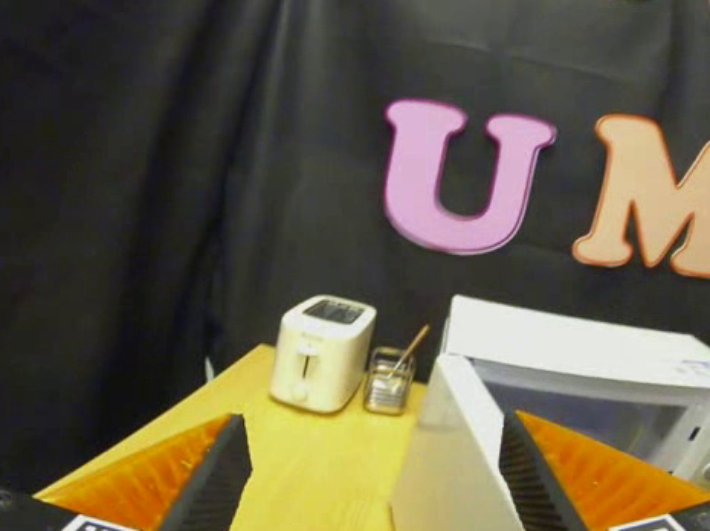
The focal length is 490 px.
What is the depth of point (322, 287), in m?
0.940
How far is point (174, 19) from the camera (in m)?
0.669
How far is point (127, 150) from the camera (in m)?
0.644
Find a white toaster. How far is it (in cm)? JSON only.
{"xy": [325, 322], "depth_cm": 69.3}
